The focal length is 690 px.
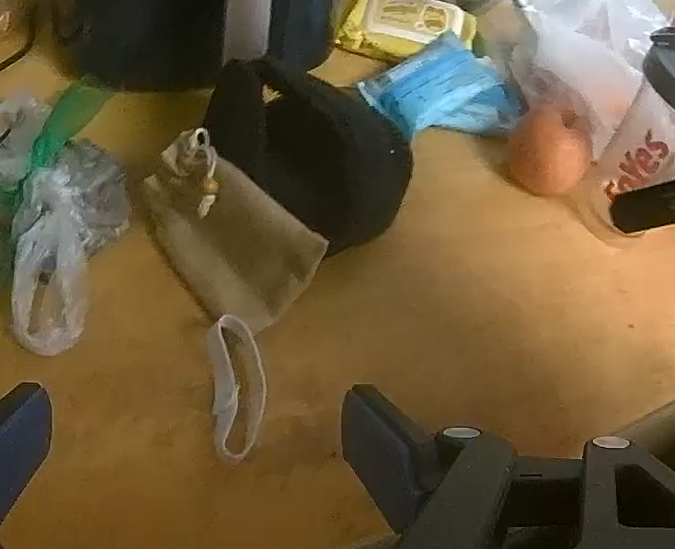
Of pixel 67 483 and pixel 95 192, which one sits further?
pixel 95 192

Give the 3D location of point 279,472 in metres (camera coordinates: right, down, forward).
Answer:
(-0.030, 0.111, 0.373)

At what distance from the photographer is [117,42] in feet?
1.58

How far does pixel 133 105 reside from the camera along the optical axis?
51.6 centimetres

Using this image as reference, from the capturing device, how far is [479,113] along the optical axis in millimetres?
591

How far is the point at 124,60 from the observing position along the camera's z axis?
0.49 metres

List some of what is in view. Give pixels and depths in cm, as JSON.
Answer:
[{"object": "black soft fabric bag", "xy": [310, 149], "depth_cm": 41.4}, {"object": "round wooden table", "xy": [480, 328], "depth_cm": 46.8}, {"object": "tan drawstring cloth pouch", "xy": [236, 241], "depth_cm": 41.1}]

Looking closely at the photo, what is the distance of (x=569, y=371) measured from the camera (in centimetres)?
46.5

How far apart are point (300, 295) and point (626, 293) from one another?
0.27m

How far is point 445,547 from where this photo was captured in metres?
0.07

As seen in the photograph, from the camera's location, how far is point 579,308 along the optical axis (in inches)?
19.81

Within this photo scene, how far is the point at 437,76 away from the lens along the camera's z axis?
57.3cm

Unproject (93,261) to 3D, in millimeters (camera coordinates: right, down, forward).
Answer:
(-157, -8, 423)

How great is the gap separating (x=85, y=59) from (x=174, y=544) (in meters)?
0.38

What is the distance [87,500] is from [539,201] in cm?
42.1

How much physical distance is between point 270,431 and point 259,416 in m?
0.01

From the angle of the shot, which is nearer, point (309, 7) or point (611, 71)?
point (309, 7)

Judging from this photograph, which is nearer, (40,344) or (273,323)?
(40,344)
